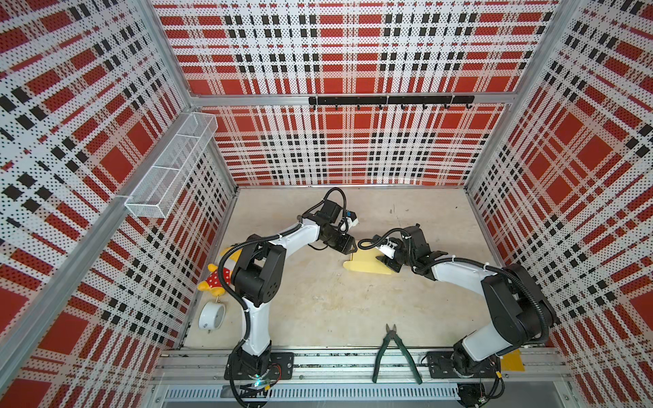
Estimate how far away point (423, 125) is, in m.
1.030
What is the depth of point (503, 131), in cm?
99.0
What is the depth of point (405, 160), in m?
1.180
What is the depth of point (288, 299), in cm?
88.8
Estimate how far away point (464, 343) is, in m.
0.641
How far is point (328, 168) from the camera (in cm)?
121.6
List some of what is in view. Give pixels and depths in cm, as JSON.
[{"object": "white alarm clock", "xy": [212, 315], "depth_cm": 77.8}, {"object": "green handled pliers", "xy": [391, 334], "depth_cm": 80.3}, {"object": "white wire mesh basket", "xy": [174, 164], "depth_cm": 78.1}, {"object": "black hook rail", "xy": [314, 102], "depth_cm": 89.5}]
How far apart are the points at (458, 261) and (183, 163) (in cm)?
79.5
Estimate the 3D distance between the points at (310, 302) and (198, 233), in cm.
52.6
